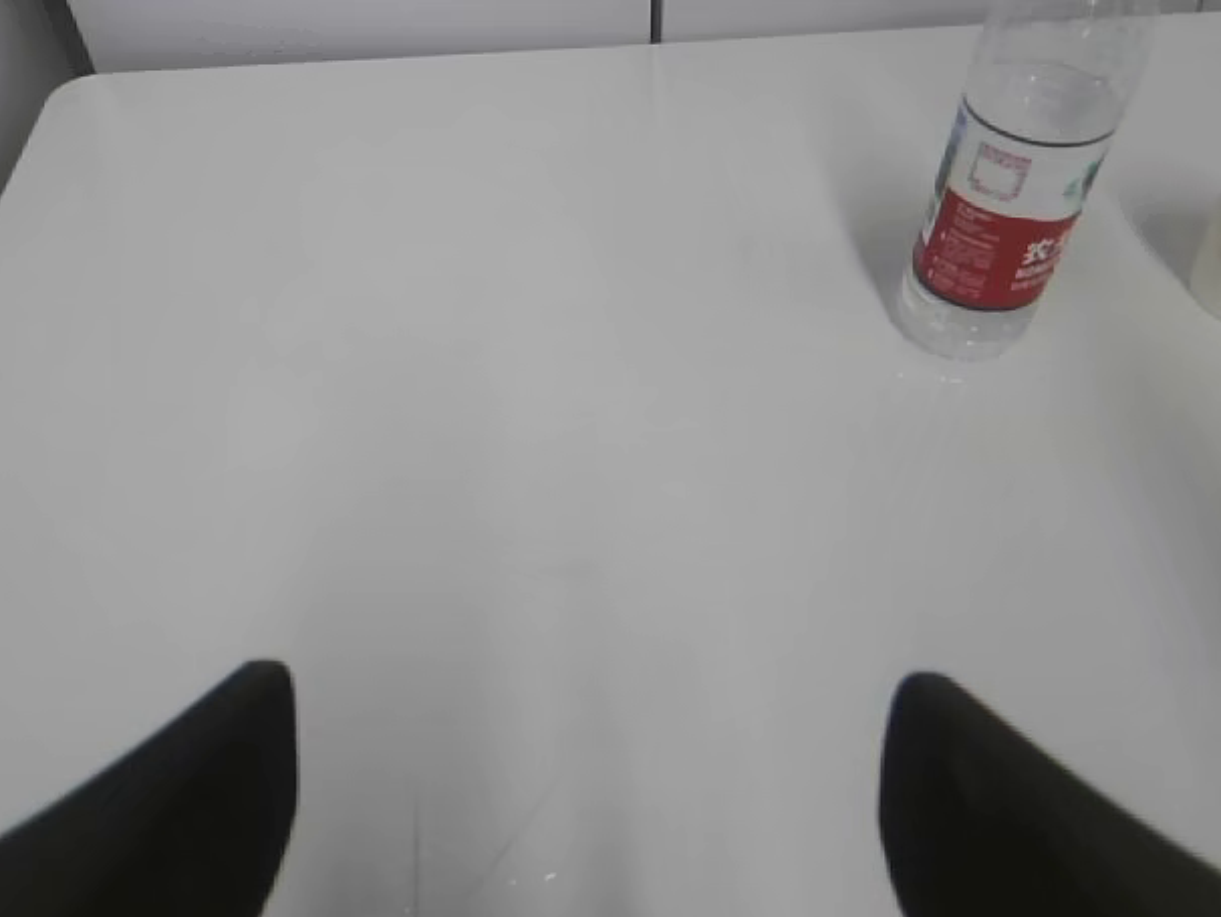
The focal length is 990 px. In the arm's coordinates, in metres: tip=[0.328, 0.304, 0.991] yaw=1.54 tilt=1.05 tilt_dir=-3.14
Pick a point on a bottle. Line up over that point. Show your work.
Bottle: pixel (1008, 212)
Where the gripper would land: below the image
Gap right in the image ≈ 0.157 m
Gap up in the image ≈ 0.271 m
Image right, in the arm's axes = (cos(yaw), sin(yaw)) = (cos(1.54), sin(1.54)) = (0.031, 1.000)
Image up, in the arm's axes = (-sin(yaw), cos(yaw)) = (-1.000, 0.031)
Move = gap right * image right + gap up * image up = 0.157 * (0.031, 1.000) + 0.271 * (-1.000, 0.031) = (-0.266, 0.165) m
Target = tip + move = (0.328, 0.304) + (-0.266, 0.165) = (0.062, 0.469) m
Length of the move = sqrt((-0.266)^2 + 0.165^2) = 0.313 m
Lined up already (within 0.02 m)? 0.313 >= 0.02, so no
